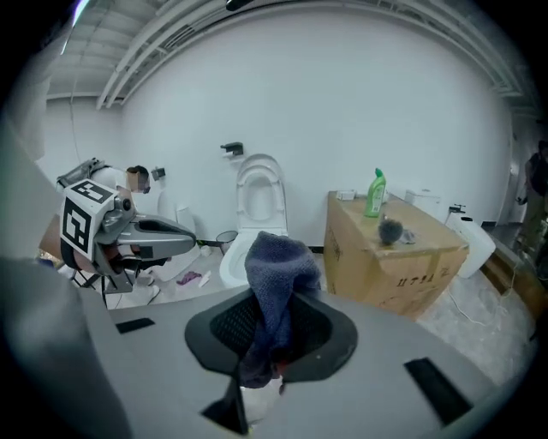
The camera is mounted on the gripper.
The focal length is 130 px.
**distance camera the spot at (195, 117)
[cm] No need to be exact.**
Around 93 centimeters

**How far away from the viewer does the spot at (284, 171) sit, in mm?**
Around 1023 millimeters

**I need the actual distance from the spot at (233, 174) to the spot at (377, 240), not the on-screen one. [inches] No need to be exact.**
Around 45 inches

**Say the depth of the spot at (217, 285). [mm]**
Around 1009 millimeters

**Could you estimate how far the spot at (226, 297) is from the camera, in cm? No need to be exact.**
Around 8 centimeters

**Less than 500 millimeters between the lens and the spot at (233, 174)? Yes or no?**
No

